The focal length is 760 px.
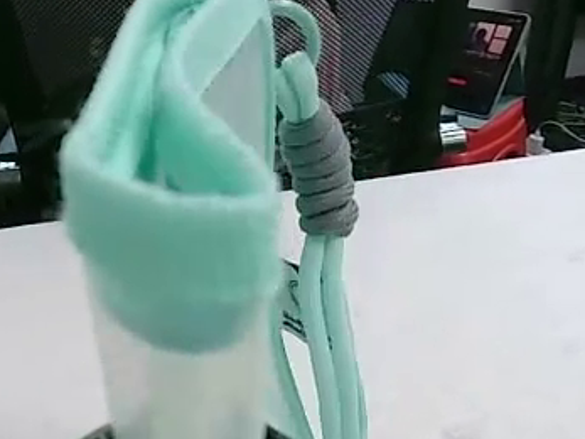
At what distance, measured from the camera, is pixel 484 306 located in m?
0.34

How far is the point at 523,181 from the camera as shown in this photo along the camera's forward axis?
0.44 m

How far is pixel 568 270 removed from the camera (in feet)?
1.19

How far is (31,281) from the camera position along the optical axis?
0.39 metres

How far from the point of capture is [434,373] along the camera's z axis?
0.31 meters

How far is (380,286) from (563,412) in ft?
0.34

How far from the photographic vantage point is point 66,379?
1.041 feet

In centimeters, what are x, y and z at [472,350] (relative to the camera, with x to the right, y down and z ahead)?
(7.3, 5.4, 32.1)

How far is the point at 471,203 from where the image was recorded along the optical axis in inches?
16.53

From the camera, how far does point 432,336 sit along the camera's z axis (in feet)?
1.08

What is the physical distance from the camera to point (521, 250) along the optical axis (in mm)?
380

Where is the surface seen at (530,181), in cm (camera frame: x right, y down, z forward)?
(12.7, -2.0, 43.6)

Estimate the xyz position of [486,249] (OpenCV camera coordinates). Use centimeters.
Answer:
(9.3, 1.5, 38.3)

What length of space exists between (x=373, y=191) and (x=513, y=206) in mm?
74
